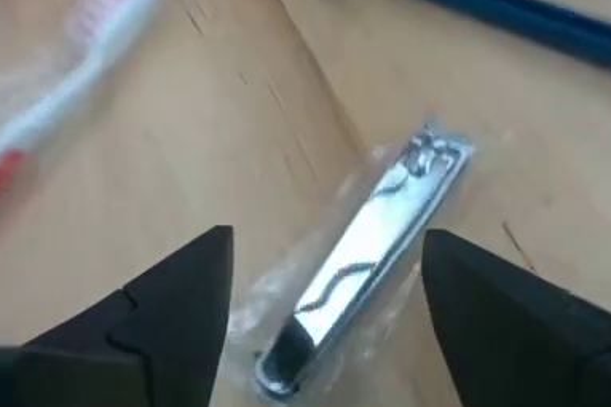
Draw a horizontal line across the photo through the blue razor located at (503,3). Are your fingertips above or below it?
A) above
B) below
B
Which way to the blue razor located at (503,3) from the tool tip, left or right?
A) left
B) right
B
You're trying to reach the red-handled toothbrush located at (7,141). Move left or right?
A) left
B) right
A
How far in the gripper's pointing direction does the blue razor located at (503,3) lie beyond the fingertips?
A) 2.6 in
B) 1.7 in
A
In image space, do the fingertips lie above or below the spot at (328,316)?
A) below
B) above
B
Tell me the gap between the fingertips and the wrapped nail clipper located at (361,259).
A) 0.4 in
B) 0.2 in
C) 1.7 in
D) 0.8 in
D
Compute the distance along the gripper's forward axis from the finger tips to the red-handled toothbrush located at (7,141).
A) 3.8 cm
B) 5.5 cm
B
